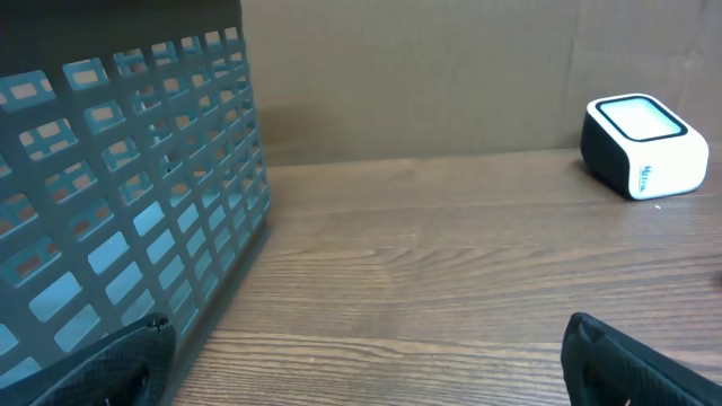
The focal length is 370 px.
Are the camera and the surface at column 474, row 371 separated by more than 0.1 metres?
yes
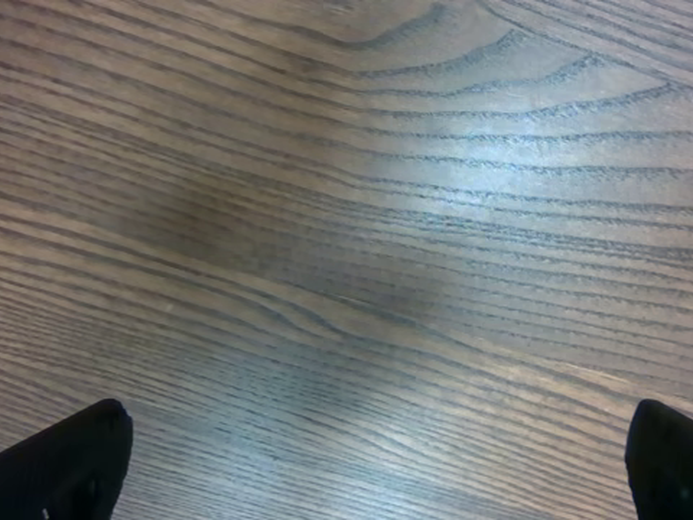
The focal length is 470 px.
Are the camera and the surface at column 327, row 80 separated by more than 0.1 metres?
yes
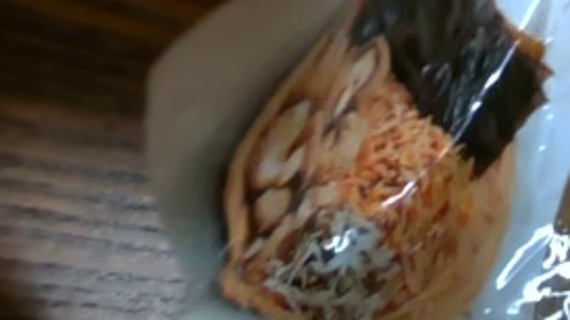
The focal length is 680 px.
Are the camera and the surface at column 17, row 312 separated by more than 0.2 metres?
no
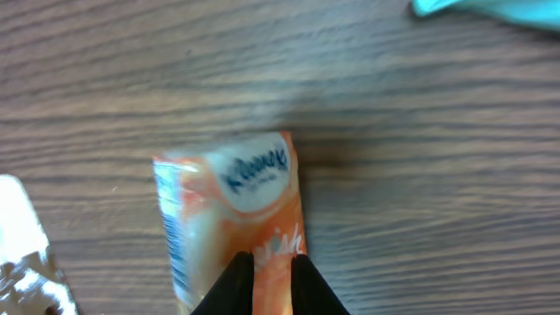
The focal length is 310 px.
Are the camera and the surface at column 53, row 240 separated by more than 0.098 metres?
yes
